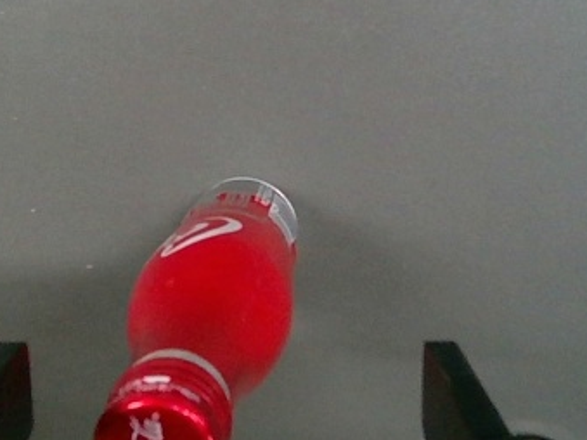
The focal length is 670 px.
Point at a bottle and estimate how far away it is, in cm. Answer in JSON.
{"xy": [208, 328], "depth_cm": 17.1}
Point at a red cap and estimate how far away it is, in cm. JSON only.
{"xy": [161, 432], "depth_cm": 13.3}
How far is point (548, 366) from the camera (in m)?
0.322
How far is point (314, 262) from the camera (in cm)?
32.2
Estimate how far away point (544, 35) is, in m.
0.306
